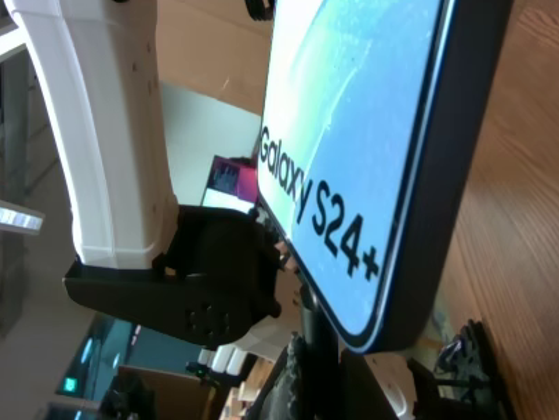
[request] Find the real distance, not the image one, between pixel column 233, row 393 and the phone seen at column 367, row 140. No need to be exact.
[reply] 2.22 m.
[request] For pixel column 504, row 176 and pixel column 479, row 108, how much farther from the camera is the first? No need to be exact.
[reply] 0.59 m.
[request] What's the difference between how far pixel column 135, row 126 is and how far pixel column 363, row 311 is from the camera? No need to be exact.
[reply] 0.21 m.
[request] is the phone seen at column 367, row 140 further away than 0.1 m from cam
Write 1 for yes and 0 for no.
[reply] 0
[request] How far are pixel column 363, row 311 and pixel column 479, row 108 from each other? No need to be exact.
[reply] 0.03 m.
